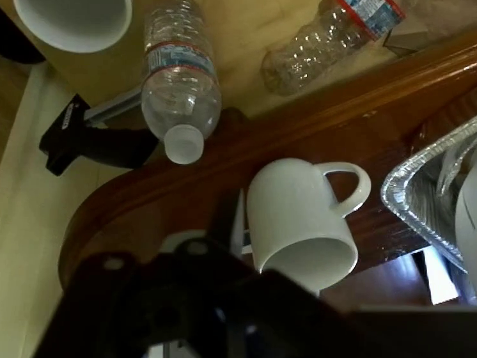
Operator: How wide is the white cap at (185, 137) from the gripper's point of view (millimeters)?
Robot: roughly 28 millimeters
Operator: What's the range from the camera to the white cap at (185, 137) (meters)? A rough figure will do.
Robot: roughly 0.34 meters
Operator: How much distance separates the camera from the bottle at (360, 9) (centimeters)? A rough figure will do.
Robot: roughly 45 centimeters
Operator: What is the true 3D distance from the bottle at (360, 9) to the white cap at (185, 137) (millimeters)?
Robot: roughly 227 millimeters
